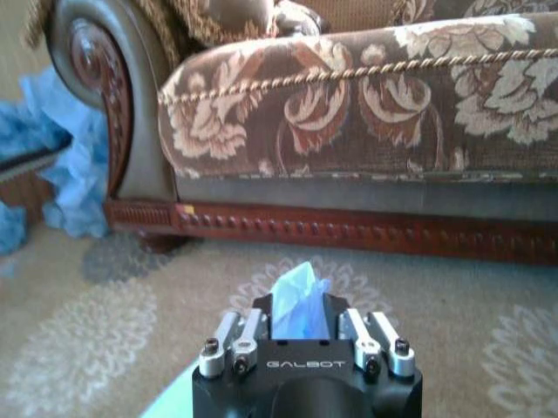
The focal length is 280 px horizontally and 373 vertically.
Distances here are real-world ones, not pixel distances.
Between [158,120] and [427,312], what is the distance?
0.743 m

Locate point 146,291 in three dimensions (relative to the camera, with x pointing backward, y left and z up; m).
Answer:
(-0.830, 0.396, -0.168)

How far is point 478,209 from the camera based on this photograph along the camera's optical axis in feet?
2.177

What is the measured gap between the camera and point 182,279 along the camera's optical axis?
85.3 centimetres

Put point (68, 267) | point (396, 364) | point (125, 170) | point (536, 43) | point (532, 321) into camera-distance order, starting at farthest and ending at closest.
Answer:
1. point (68, 267)
2. point (125, 170)
3. point (532, 321)
4. point (536, 43)
5. point (396, 364)

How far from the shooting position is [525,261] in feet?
2.217

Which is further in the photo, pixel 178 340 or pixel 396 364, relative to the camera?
pixel 178 340

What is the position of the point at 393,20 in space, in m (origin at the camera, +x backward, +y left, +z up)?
(-1.033, -0.410, 0.536)

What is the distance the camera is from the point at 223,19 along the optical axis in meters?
0.718

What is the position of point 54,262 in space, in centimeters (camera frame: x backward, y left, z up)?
(-95.2, 76.9, -12.0)

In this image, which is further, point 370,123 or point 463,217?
point 463,217

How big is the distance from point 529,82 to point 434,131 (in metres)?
0.160

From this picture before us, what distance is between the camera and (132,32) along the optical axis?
0.677 meters

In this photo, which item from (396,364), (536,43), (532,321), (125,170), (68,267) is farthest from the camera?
(68,267)

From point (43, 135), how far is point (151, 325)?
0.855 meters

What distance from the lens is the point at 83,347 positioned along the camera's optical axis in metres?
0.699

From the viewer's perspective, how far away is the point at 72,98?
1088mm

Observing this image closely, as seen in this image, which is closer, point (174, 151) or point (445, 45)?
point (445, 45)

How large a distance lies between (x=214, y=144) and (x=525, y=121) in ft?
2.004

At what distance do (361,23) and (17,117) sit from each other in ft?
4.668

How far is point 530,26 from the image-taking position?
1.677 feet

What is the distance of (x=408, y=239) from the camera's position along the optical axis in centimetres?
70.9

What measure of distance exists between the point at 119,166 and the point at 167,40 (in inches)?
12.09
